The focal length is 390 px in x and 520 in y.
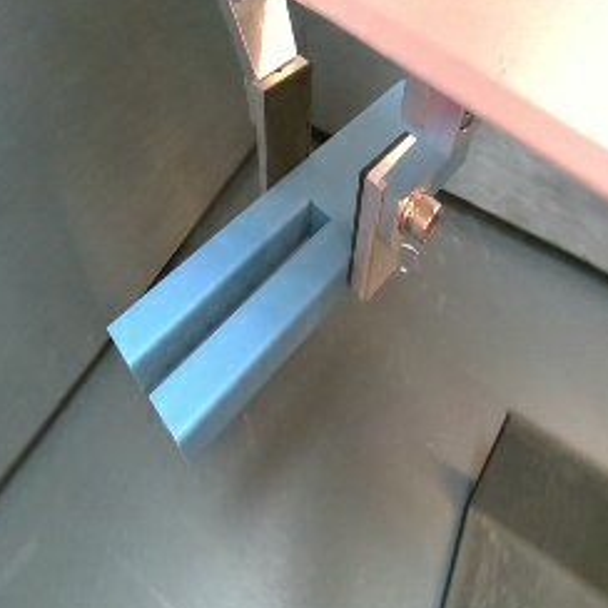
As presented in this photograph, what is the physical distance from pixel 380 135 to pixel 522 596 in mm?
169

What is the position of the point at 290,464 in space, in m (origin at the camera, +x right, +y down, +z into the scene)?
(-0.007, 0.064, 0.206)

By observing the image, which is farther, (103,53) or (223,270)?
(103,53)

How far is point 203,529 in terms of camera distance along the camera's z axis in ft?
0.63

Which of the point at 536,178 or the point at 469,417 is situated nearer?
the point at 469,417

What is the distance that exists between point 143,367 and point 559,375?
0.23m

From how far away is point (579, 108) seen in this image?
58 mm

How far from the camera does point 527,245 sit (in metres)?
0.27

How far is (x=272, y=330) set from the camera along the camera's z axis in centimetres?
13.0

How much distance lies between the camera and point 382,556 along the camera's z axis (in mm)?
188

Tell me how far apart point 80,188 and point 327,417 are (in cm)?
17.0

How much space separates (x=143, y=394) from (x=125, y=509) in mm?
47

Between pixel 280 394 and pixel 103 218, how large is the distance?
129 millimetres

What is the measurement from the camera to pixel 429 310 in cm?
24.8

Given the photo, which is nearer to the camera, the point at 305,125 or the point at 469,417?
the point at 305,125

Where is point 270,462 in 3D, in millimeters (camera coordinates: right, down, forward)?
(-18, 63, 207)

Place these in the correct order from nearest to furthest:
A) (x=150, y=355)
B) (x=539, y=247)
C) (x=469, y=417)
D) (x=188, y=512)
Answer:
(x=150, y=355) < (x=188, y=512) < (x=469, y=417) < (x=539, y=247)

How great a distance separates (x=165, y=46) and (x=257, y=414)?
188 millimetres

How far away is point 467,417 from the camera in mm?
218

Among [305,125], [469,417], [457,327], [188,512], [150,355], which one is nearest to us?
[150,355]

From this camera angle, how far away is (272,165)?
159mm

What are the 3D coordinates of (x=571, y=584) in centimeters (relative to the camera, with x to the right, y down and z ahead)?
(12.2, 9.6, 17.8)

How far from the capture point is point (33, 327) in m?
0.20
